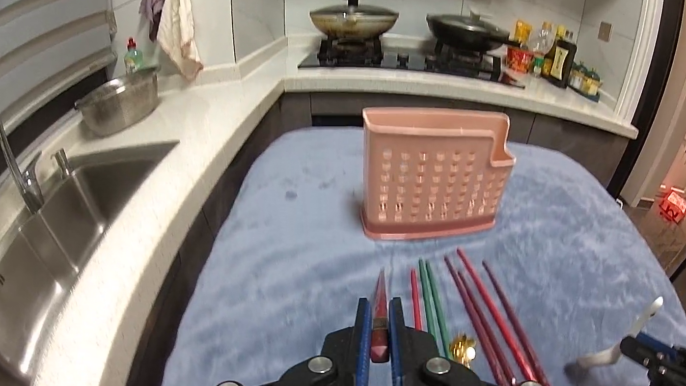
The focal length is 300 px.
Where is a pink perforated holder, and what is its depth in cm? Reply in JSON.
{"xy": [430, 182], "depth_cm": 33.6}
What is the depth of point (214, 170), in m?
0.430
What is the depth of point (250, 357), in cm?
25.0
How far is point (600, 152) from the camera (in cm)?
94.0
